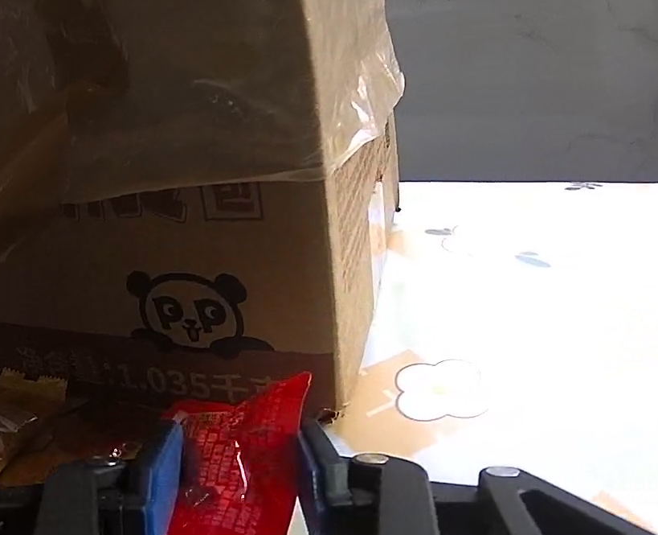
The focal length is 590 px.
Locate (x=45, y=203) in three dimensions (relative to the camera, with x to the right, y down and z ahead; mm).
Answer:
(-94, -22, 183)

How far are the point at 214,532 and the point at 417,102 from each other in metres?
1.452

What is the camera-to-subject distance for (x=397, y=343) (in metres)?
0.272

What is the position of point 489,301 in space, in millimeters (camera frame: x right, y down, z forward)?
(82, 16, 297)

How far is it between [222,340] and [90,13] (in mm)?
121

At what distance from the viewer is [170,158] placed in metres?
0.179

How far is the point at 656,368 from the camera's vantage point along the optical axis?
9.17 inches

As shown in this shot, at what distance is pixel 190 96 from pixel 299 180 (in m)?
0.041

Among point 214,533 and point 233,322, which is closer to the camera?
point 214,533

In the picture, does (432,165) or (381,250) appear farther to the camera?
(432,165)

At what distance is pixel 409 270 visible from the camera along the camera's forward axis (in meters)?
0.333

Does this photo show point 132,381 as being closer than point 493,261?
Yes

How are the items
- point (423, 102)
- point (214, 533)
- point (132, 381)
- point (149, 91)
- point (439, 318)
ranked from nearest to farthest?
1. point (214, 533)
2. point (149, 91)
3. point (132, 381)
4. point (439, 318)
5. point (423, 102)

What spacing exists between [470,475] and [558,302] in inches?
5.03

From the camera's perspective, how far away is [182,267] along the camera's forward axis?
0.663 feet

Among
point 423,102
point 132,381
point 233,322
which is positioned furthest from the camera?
point 423,102

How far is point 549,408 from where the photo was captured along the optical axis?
22.1 centimetres

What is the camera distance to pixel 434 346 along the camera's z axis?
0.266m

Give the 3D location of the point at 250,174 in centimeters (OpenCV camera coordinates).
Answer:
(-2.3, -2.8, 17.8)

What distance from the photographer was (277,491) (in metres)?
0.123

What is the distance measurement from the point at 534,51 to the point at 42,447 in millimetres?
1459

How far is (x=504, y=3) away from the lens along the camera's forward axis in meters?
1.327

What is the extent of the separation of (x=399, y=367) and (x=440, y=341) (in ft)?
0.086
